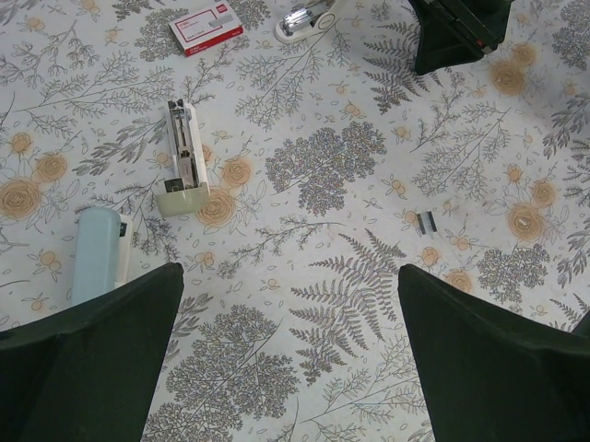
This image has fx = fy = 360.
Q: How much do the fingers need to go left or right to get in line with the pale blue stapler @ x=105, y=230?
Options: right: 15 cm | left: 15 cm
A: left: 15 cm
Q: how far sideways is the red-printed box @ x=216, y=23 from the tool tip
Options: right: 8 cm | left: 8 cm
A: left: 8 cm
Q: Gripper needs to go left or right to reach the white stapler @ x=187, y=191?
Options: right | left
A: left
Q: how much further does the gripper need to advance to be level with the red-printed box
Options: 33 cm | 21 cm | 50 cm
A: 33 cm
